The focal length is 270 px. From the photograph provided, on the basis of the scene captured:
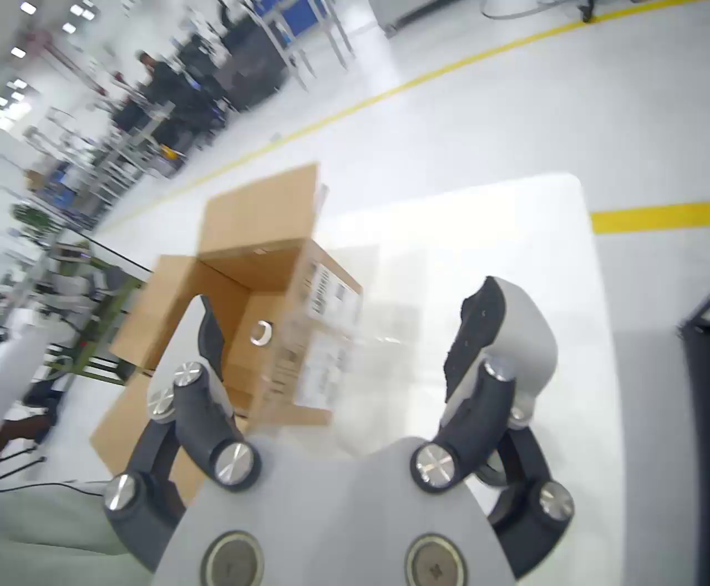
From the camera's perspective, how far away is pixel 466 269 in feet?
1.35

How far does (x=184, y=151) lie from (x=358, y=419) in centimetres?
533.2

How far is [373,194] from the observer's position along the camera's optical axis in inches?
64.98

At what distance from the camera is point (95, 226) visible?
4.78 meters

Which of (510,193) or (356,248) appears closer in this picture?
(510,193)

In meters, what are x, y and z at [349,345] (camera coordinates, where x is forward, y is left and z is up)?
(0.433, -0.006, -0.103)

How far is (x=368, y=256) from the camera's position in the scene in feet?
1.73

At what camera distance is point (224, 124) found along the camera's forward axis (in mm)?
4084

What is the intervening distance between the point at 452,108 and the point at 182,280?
6.176 ft

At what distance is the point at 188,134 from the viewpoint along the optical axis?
4195 millimetres

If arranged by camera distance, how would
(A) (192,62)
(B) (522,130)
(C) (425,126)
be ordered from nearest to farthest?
(B) (522,130) → (C) (425,126) → (A) (192,62)

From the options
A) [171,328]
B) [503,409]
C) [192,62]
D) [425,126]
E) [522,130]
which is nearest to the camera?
[503,409]

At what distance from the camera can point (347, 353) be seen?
1.400ft

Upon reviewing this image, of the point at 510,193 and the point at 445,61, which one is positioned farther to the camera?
the point at 445,61

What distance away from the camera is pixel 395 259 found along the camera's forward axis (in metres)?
0.49

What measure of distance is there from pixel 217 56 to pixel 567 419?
5079mm

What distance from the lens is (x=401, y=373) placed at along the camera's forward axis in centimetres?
39.0

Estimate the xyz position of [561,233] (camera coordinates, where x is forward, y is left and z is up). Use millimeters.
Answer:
(359, -310, 71)

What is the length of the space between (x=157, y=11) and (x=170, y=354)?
6.50m

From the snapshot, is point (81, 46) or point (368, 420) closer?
point (368, 420)

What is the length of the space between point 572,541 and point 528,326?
1.075 ft

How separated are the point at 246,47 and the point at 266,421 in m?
4.64

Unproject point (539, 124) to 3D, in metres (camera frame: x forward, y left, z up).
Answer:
(1.240, -0.980, 0.798)
